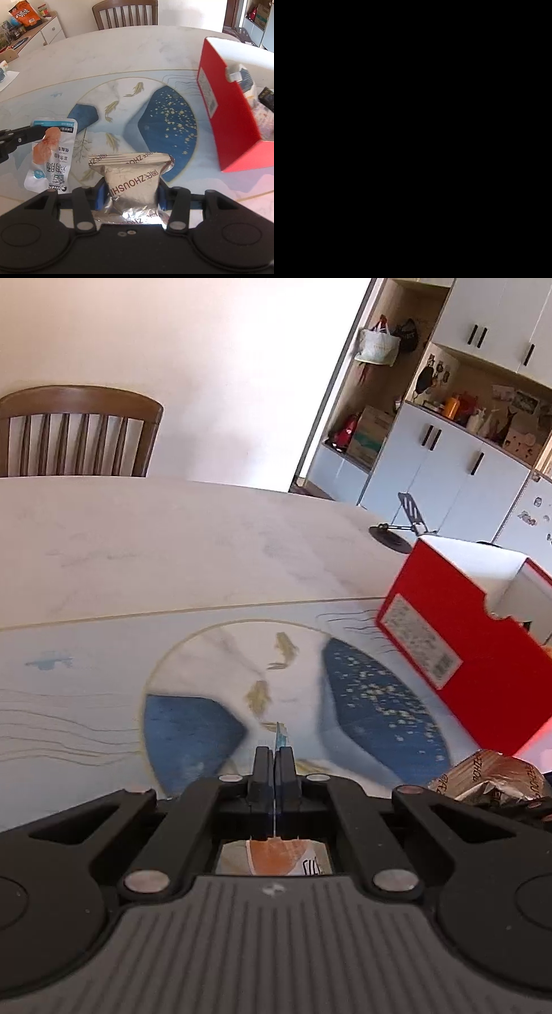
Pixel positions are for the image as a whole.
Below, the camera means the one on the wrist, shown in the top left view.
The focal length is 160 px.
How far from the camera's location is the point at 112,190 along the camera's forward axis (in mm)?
113

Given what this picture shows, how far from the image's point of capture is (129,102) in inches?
11.17

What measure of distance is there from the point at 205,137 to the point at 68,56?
1.407 feet

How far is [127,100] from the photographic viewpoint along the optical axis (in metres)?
0.286

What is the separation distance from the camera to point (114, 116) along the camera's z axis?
10.68 inches

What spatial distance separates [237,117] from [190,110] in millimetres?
112

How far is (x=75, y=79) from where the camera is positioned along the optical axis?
0.335 meters

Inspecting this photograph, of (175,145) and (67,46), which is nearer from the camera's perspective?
(175,145)

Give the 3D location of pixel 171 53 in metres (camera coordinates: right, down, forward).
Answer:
(0.088, -0.212, 0.357)

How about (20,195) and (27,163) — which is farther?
(27,163)

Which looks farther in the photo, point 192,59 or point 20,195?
point 192,59

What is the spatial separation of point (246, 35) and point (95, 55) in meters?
0.459

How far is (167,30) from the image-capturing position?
431 mm

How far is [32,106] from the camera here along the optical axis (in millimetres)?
313

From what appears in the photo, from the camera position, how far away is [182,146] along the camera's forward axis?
0.767 feet

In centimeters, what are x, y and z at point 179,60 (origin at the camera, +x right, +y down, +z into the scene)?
(10.4, -18.7, 34.1)

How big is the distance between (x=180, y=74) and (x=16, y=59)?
2.222 ft
